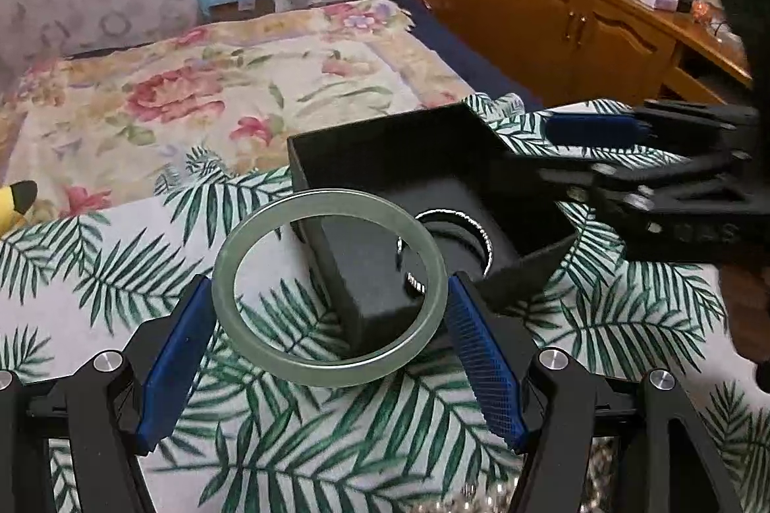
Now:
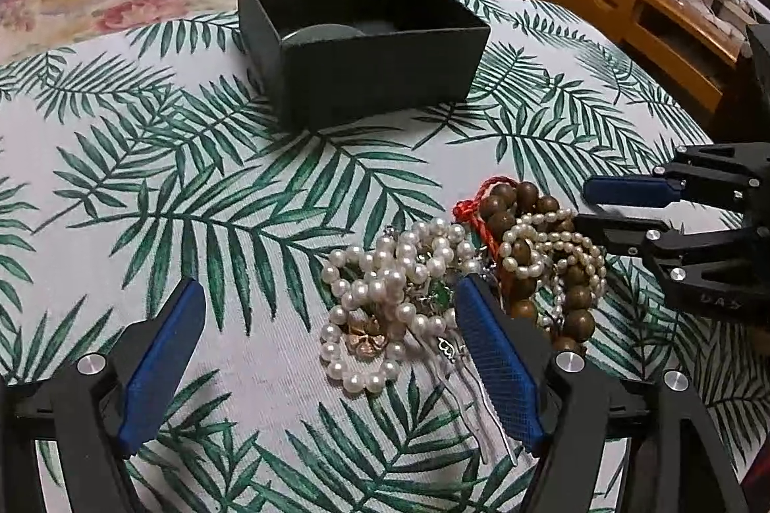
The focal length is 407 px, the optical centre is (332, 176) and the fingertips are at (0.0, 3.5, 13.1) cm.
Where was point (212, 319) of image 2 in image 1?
out of view
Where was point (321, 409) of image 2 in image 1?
out of view
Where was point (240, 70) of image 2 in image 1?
[301, 270]
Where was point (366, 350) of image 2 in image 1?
out of view
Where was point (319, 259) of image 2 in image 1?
[402, 507]
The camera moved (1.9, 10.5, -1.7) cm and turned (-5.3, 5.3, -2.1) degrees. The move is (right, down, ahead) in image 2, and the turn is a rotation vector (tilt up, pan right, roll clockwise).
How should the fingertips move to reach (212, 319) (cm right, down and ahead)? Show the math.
Match in image 1: out of view, so can't triangulate
Estimated depth ≈ 15.0 cm
Right of the camera ≈ -4.8 cm
Down from the camera ≈ 5.7 cm
Offset = (right, down, depth) - fingertips = (-4.8, 5.7, 15.0) - (0.0, 3.5, 13.1) = (-4.8, 2.2, 1.9) cm
Between the fingers? no
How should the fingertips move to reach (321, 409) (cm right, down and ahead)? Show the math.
Match in image 1: out of view, so can't triangulate
Estimated depth ≈ 13.0 cm
Right of the camera ≈ -0.4 cm
Down from the camera ≈ 8.4 cm
Offset = (right, down, depth) - fingertips = (-0.4, 8.4, 13.0) - (0.0, 3.5, 13.1) = (-0.4, 4.9, -0.1) cm
Between the fingers? no
